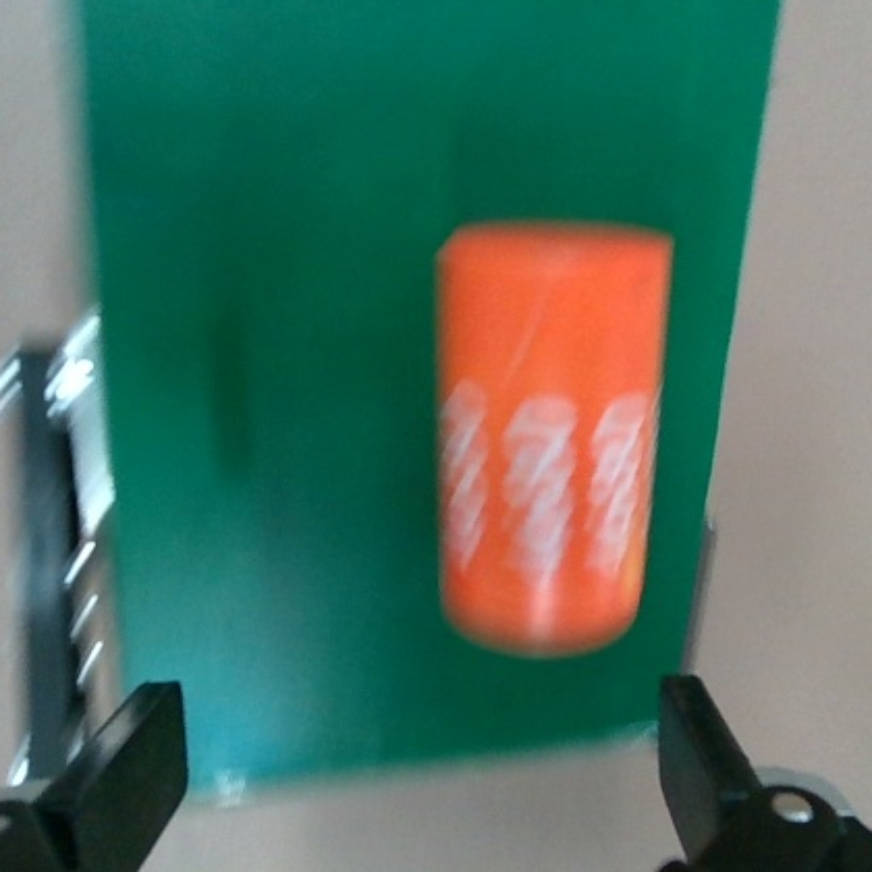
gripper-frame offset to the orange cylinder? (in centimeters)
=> right: 2.4, then up: 7.9, then back: 0.4
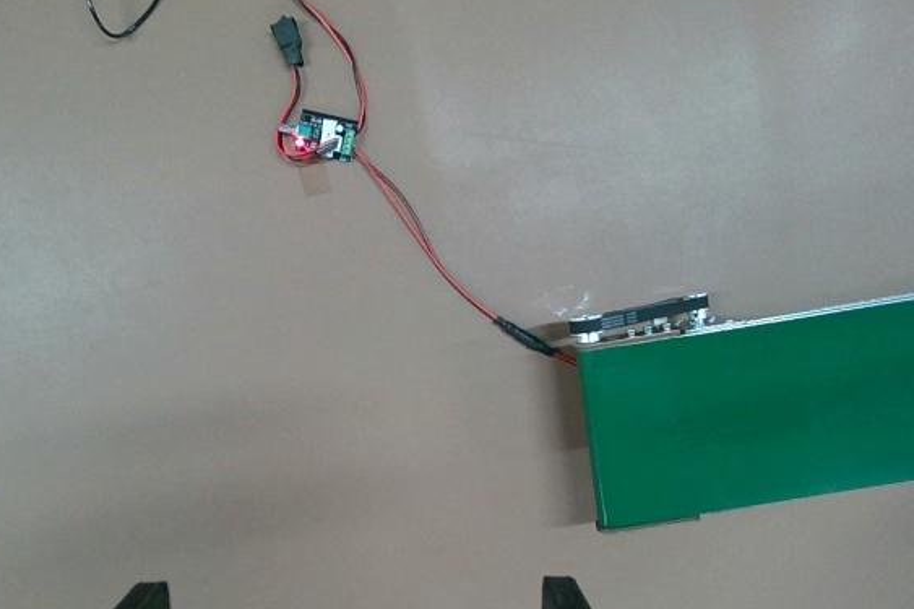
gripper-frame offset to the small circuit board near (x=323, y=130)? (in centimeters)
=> left: 5.4, then up: 21.9, then forward: 38.6
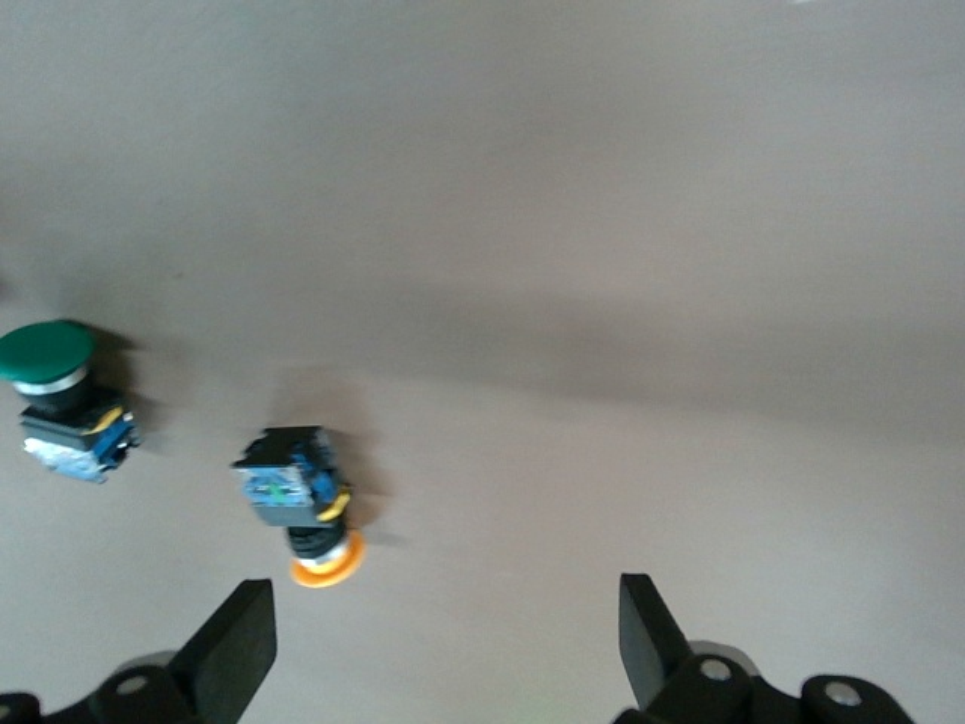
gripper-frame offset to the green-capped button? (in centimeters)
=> left: 18.9, then up: 6.0, then forward: 10.0
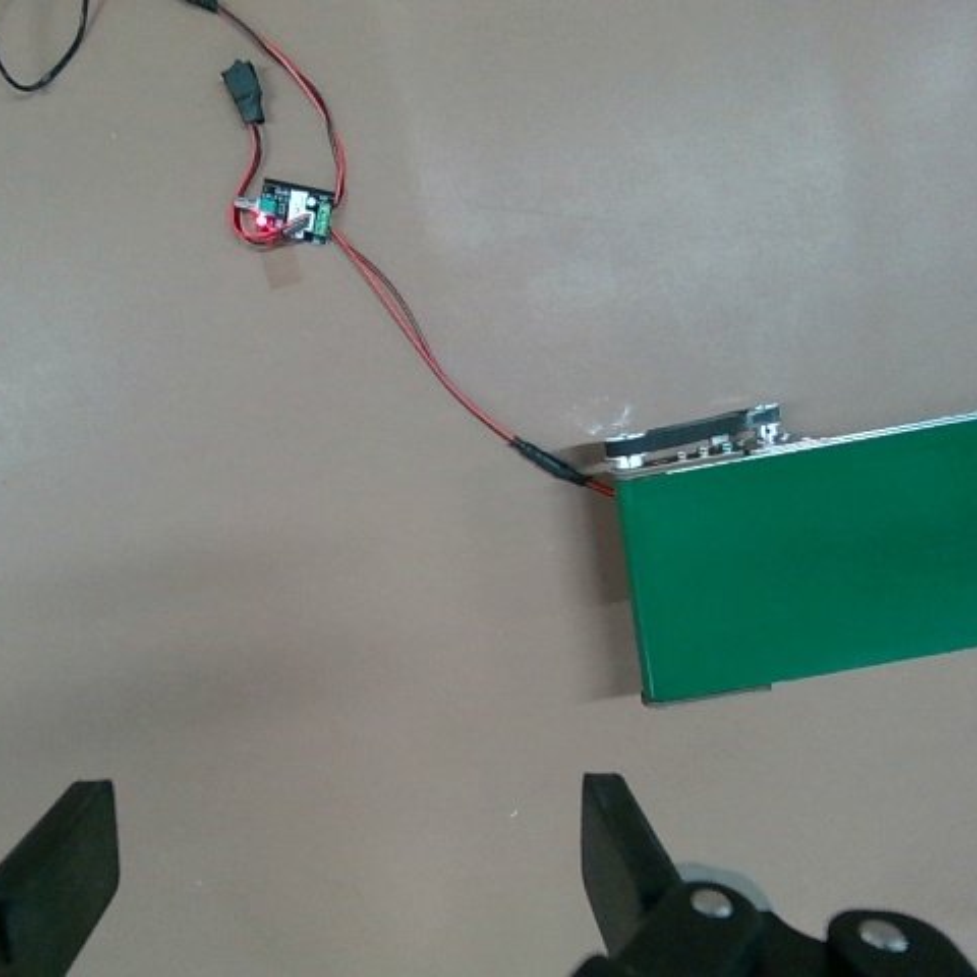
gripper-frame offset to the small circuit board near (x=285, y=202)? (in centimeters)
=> left: 6.9, then up: 22.7, then forward: 38.2
